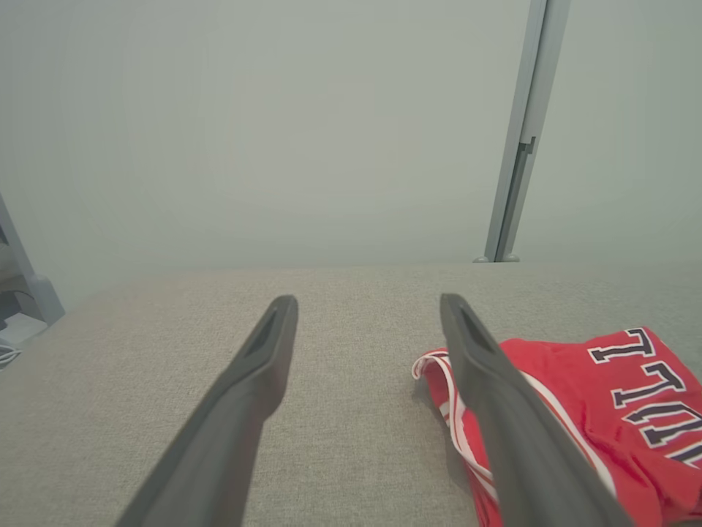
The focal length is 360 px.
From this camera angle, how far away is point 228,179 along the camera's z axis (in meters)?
0.70

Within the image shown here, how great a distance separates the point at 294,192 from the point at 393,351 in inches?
18.69

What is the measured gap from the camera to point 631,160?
720 millimetres

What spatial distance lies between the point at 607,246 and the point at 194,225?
0.93m

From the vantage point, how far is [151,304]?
42.1 cm

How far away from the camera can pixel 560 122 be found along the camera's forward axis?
68.9 centimetres

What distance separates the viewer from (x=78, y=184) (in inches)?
26.94

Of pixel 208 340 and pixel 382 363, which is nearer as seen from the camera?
pixel 382 363

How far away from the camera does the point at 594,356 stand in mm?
239

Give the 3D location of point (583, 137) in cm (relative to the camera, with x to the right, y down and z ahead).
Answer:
(47.5, -25.7, 70.1)

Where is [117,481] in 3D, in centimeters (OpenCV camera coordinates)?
(-14.9, 13.9, 22.5)

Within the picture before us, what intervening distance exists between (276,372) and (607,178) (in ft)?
2.94

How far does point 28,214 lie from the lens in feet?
2.30

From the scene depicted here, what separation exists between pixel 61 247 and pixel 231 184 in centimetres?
37.4

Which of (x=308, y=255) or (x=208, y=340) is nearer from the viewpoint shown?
(x=208, y=340)

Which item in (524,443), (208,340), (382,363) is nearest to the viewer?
(524,443)

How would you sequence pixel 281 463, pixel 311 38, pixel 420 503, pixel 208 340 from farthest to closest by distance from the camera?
1. pixel 311 38
2. pixel 208 340
3. pixel 281 463
4. pixel 420 503

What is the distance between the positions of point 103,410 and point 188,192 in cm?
50.6

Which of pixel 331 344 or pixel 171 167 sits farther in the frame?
pixel 171 167

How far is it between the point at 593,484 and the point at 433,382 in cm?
22.1

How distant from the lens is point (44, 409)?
28.4 cm

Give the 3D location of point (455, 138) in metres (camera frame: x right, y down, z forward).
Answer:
(0.202, -0.241, 0.689)

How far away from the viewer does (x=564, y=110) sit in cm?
67.8
